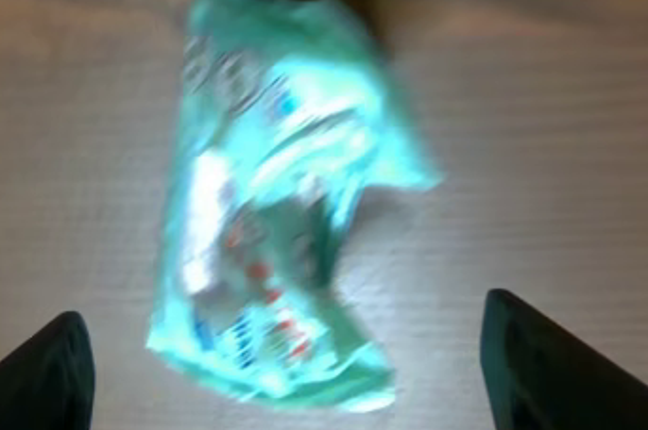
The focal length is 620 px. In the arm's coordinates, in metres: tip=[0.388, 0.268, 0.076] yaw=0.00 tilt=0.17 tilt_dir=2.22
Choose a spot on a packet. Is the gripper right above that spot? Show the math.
Packet: pixel (274, 200)
Where the gripper would land: (292, 217)
Gap right in the picture ≈ -0.004 m
Gap up in the picture ≈ 0.004 m
Picture right, in the arm's axes = (cos(yaw), sin(yaw)) = (cos(0.00), sin(0.00)) = (1.000, 0.000)
Picture up, in the arm's axes = (-sin(yaw), cos(yaw)) = (0.000, 1.000)
Move = gap right × picture right + gap up × picture up = -0.004 × (1.000, 0.000) + 0.004 × (0.000, 1.000) = (-0.004, 0.004) m
New position = tip + move = (0.388, 0.268) + (-0.004, 0.004) = (0.384, 0.272) m
Distance to move = √((-0.004)² + 0.004²) = 0.006 m
Lined up (within 0.02 m)? 0.006 < 0.02, so yes
